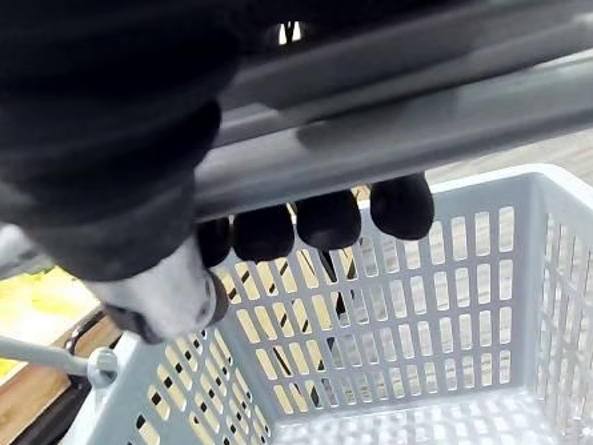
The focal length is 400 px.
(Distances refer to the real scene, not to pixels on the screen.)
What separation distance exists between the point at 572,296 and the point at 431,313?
0.278ft

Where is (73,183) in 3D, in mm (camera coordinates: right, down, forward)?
(-32, -6, 55)

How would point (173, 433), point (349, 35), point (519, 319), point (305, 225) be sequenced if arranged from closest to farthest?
point (349, 35)
point (305, 225)
point (173, 433)
point (519, 319)

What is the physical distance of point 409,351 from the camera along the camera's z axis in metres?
0.330

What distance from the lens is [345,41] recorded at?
68 millimetres

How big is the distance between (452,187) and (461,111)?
0.218m

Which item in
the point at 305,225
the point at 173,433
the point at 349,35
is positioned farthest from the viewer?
the point at 173,433

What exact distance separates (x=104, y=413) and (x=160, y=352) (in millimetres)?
56

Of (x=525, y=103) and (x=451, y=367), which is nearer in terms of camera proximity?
(x=525, y=103)

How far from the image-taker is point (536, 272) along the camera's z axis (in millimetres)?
296

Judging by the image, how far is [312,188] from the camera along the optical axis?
0.267ft

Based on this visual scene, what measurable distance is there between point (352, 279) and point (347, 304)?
22 mm

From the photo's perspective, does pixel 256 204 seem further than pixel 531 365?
No

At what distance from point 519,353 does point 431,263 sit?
96 mm

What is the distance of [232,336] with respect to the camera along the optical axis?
321 mm

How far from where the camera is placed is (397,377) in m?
0.338

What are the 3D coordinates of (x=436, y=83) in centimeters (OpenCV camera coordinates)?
(2.5, -2.5, 7.5)

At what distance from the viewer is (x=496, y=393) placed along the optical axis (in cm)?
33.0

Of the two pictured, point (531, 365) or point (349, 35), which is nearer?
point (349, 35)

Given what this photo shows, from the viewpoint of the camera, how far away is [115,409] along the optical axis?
0.611 feet

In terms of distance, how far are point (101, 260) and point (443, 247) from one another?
0.276 meters

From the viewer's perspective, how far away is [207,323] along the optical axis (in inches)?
4.00

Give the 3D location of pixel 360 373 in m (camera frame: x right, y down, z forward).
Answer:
(0.051, 0.122, 0.339)
